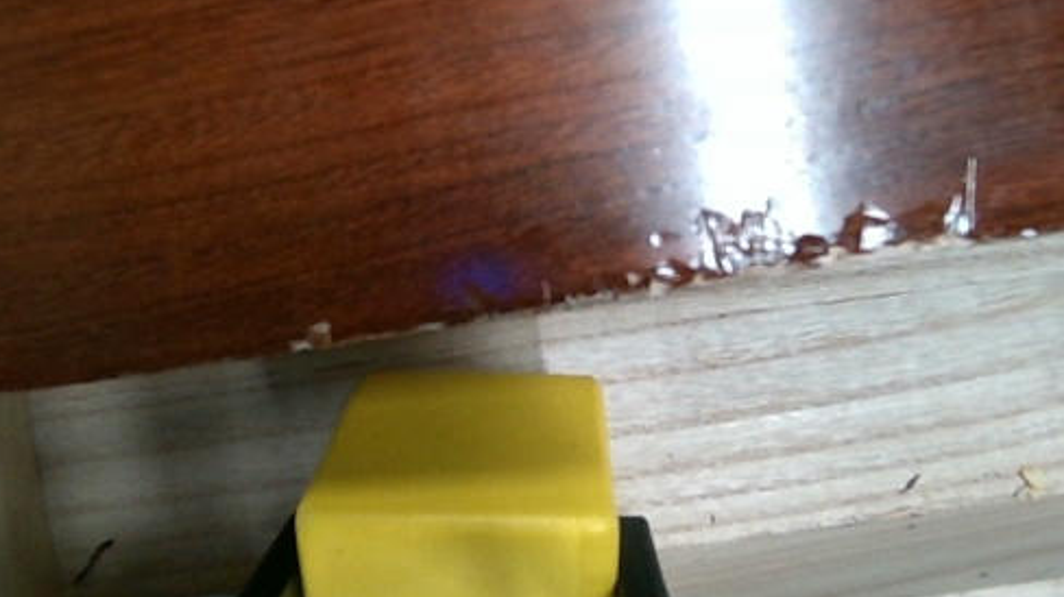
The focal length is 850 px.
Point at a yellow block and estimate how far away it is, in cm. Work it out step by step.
Location: (458, 534)
Edge pixels: (302, 562), (616, 571)
Span in the image = √((616 - 302)² + (571 - 562)²) = 314 px
Physical span ≈ 4.9 cm
Distance = focal length · physical span / span in the image = 850 · 4.9 / 314 = 13.3 cm
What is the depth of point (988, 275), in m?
0.21
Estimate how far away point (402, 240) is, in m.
0.11
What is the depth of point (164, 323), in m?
0.11
